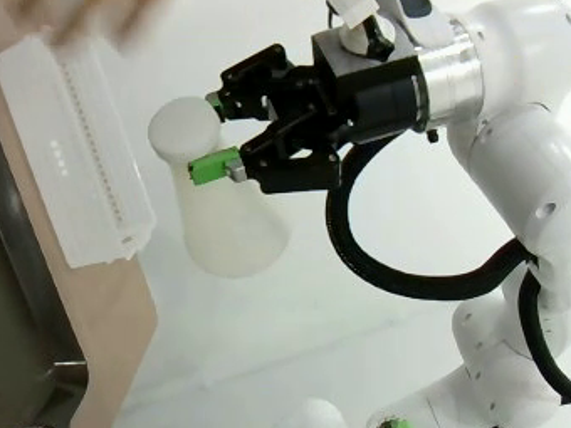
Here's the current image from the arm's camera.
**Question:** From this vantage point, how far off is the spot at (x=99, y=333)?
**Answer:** 69.2 cm

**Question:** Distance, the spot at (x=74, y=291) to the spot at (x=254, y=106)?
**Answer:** 33.4 cm

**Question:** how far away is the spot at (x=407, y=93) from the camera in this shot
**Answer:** 42.1 cm

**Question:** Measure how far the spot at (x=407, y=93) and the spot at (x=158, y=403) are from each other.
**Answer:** 144.5 cm

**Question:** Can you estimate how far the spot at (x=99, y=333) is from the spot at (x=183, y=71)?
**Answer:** 85.8 cm

